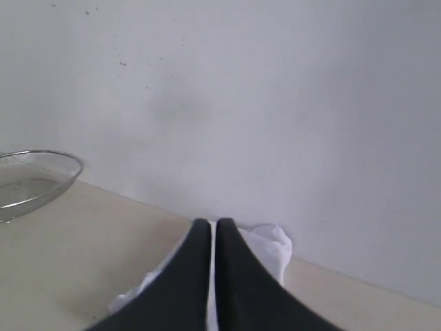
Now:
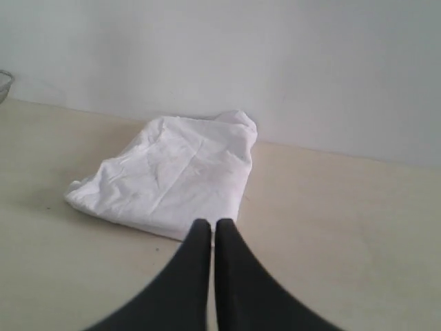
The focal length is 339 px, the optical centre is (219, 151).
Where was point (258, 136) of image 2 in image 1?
[293, 255]
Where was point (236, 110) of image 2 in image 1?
[274, 225]
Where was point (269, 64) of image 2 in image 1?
[310, 192]
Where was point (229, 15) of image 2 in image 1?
[277, 147]
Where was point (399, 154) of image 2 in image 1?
[435, 298]
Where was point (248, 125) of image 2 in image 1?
[284, 244]
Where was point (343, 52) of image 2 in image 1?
[382, 195]
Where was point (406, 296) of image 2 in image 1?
out of view
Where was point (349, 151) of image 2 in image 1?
[384, 284]
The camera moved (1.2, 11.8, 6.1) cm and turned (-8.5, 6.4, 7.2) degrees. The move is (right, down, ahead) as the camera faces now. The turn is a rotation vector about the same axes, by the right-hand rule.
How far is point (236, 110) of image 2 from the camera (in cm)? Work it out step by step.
Match in image 1: (274, 225)
Lens distortion: small
Without the rotation = (274, 225) rotated by (8.5, -6.4, -7.2) degrees = (240, 168)
Parallax in y = 168 - 110 = 58 px
Pixels from centre = 168 - 151 = 17 px
Depth = (focal length * move down - pixels from centre * move ahead) / parallax = (339 * 11.8 - 17 * 6.1) / 58 = (4000.2 - 103.7) / 58 = 3896.5 / 58 = 67.2 cm
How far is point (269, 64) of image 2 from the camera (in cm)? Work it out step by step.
Match in image 1: (310, 192)
Lens distortion: small
Without the rotation = (310, 192) rotated by (8.5, -6.4, -7.2) degrees = (271, 132)
Parallax in y = 132 - 64 = 68 px
Pixels from centre = 132 - 151 = -19 px
Depth = (focal length * move down - pixels from centre * move ahead) / parallax = (339 * 11.8 - (-19) * 6.1) / 68 = (4000.2 - (-115.9)) / 68 = 4116.1 / 68 = 60.5 cm
